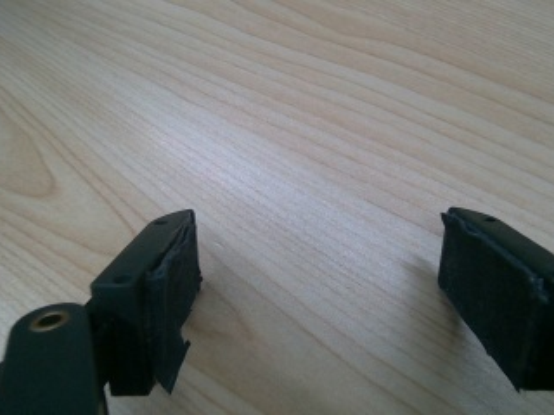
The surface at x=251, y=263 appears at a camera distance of 11 cm.
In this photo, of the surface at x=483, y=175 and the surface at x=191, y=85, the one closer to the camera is the surface at x=483, y=175.
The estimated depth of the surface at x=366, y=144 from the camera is 14 cm.
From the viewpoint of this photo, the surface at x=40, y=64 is 16 cm away.
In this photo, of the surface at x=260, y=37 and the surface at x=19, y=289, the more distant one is the surface at x=260, y=37.
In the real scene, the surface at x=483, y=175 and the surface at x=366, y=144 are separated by 4 cm, point to point.
